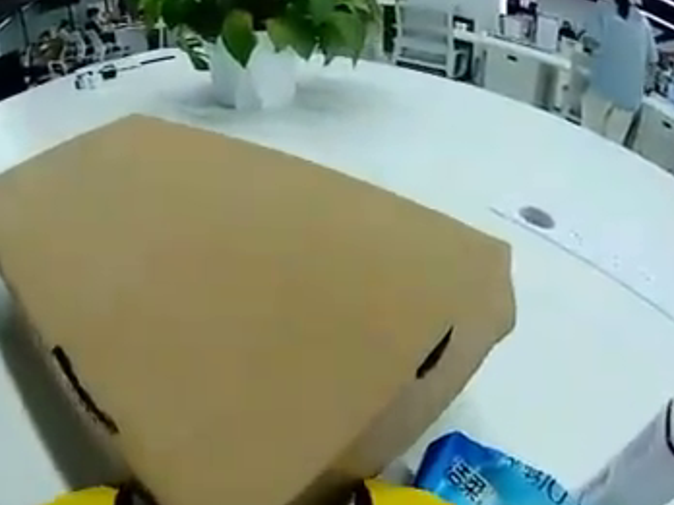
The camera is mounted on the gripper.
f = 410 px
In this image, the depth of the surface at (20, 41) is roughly 159 inches.
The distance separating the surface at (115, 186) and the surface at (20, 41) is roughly 257 inches.
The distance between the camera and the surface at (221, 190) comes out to 7 inches.
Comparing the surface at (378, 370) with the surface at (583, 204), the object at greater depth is the surface at (583, 204).
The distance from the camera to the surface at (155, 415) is 3 inches.
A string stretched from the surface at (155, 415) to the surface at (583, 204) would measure 19 inches.
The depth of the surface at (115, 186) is 7 inches.
